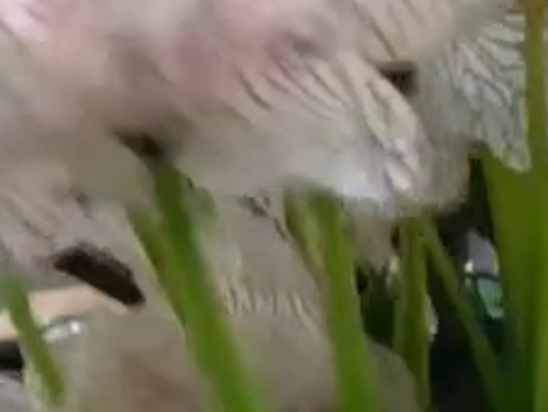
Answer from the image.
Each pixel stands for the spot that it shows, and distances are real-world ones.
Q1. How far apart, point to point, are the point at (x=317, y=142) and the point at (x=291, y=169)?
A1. 0.5 centimeters.

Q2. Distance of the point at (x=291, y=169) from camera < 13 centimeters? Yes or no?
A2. Yes.

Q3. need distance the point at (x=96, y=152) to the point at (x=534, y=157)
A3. 5.3 centimeters.

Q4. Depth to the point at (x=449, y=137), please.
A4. 8.9 centimeters.

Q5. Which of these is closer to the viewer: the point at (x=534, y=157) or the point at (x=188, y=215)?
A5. The point at (x=534, y=157).

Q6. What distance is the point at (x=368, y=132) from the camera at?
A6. 9.2 centimeters.

